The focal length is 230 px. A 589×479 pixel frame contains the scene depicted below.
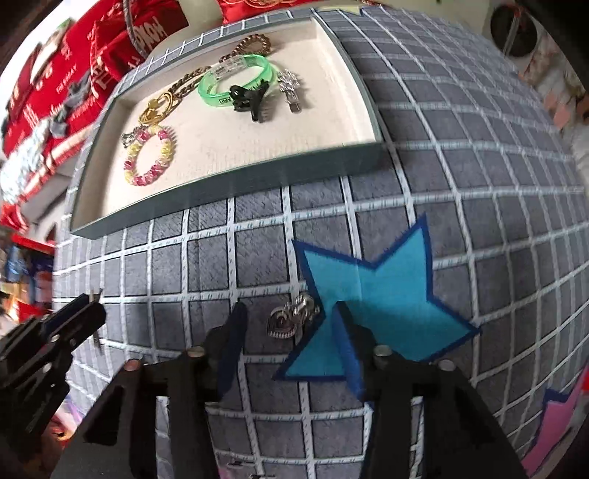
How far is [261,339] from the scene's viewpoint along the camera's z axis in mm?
134

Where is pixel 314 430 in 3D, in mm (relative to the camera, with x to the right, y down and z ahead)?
(18, 118, 115)

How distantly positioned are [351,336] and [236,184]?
0.356ft

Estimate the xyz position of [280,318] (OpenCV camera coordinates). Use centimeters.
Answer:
(-0.5, 4.0, 13.4)

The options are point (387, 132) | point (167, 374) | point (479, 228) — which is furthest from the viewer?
point (387, 132)

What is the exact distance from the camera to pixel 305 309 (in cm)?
13.2

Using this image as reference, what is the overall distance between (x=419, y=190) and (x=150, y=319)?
0.725 feet

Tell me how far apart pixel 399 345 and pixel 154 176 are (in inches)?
9.13

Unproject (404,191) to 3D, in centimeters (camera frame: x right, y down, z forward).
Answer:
(7.6, -4.0, 13.1)

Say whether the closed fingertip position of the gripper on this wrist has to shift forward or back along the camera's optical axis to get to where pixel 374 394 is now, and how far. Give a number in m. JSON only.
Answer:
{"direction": "back", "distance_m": 0.070}

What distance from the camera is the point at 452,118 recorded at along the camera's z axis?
0.132 m

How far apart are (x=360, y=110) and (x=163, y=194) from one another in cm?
14.4

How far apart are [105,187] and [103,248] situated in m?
0.076

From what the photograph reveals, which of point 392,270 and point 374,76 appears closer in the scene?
point 392,270

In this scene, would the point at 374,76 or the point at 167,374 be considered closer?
the point at 167,374

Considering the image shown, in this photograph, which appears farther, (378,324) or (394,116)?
(394,116)

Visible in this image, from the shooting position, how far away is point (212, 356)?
76mm

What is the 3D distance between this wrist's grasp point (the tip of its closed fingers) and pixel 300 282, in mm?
20

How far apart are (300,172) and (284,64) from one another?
150 mm

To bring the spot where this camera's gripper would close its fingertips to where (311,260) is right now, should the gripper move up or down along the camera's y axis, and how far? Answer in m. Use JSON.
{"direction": "up", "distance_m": 0.031}

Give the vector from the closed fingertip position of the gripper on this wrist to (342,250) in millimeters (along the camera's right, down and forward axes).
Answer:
(31, -37, 4)

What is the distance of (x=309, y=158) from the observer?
11.5cm

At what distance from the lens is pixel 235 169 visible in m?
0.118

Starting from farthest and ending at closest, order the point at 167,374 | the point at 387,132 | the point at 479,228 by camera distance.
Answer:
the point at 387,132 > the point at 479,228 > the point at 167,374

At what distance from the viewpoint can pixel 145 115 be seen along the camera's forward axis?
0.194 meters

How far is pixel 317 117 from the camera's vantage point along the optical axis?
0.500 ft

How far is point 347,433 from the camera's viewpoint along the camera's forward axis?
110mm
